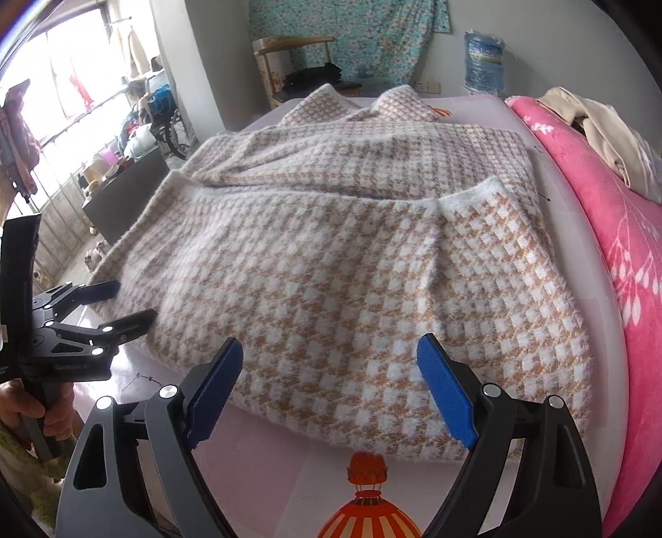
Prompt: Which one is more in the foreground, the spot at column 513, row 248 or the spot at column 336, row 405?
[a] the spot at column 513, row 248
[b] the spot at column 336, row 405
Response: b

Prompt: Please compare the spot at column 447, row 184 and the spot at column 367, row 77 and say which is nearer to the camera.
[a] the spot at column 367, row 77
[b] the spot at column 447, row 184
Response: b

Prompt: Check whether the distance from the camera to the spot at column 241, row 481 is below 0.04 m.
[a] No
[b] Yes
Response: a

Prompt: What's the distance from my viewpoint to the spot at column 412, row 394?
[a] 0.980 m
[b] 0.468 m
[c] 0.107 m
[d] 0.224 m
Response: c

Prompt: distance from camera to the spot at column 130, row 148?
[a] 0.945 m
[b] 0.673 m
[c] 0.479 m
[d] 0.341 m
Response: a

